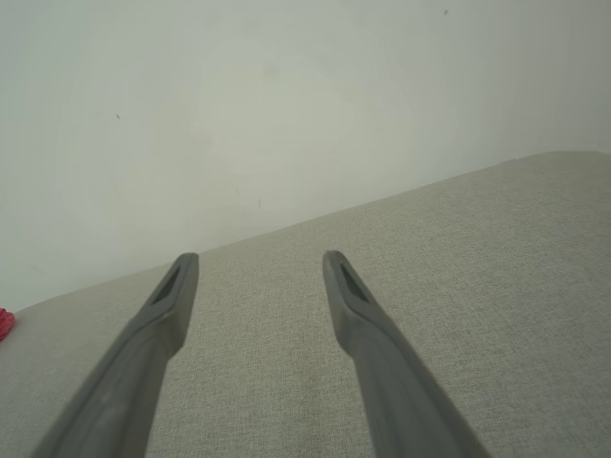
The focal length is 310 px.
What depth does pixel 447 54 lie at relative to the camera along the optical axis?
528 mm

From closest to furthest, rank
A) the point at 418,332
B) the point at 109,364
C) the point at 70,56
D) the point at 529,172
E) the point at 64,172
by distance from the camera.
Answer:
the point at 109,364 < the point at 418,332 < the point at 529,172 < the point at 70,56 < the point at 64,172

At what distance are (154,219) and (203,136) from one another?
0.208 m

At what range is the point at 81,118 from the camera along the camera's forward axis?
21.64 inches

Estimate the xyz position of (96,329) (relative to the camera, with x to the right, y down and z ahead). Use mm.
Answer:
(-263, 126, 354)

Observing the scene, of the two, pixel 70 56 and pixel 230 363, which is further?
pixel 70 56

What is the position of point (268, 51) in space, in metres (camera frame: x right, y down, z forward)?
(-0.061, -0.289, 0.520)

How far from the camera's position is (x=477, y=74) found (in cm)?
54.0

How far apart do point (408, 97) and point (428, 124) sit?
0.058 metres

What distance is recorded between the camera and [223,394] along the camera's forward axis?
22.4cm

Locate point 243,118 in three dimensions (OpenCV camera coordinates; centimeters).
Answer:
(-11.0, -19.6, 55.8)

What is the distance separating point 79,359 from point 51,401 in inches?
2.03

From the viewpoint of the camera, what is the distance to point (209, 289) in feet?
1.188

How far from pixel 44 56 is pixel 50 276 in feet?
1.578

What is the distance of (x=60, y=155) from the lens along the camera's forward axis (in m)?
0.573

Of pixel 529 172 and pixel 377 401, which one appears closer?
pixel 377 401

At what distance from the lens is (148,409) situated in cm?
6.4

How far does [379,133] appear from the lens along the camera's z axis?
57.2 centimetres

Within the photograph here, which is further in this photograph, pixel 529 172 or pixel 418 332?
pixel 529 172

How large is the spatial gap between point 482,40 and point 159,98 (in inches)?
21.07

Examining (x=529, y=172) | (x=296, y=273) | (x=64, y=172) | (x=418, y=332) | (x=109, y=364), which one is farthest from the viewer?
(x=64, y=172)

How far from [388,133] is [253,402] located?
498 millimetres

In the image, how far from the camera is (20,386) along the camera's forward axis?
295 millimetres
